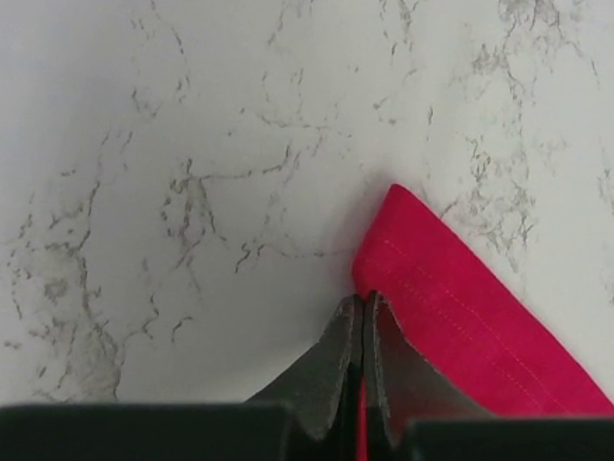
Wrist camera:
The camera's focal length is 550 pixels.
What's the distance to the surface at (x=551, y=200) from the camera position, in millimetres? A rough figure will do. Number only.

178

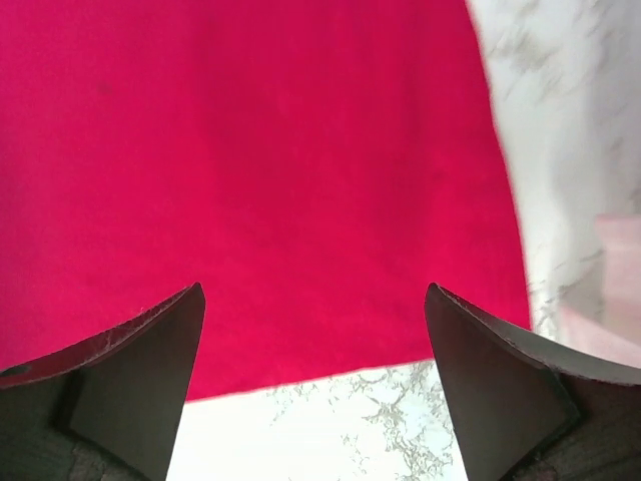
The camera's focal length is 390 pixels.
What's the distance to the surface at (x=620, y=262) from the camera position, in millimetres? A rough figure will do. Number only.

260

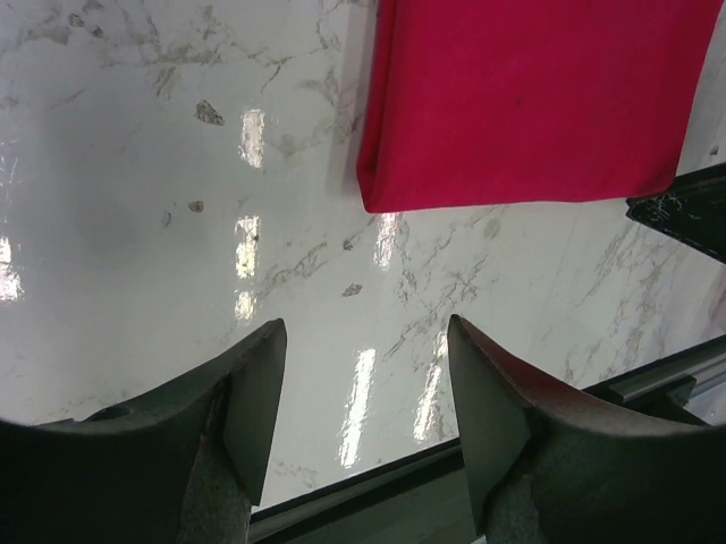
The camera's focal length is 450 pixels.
What's the distance to the surface at (x=163, y=461) from the camera position, in millimetres? A rough figure will do. Number only.

62

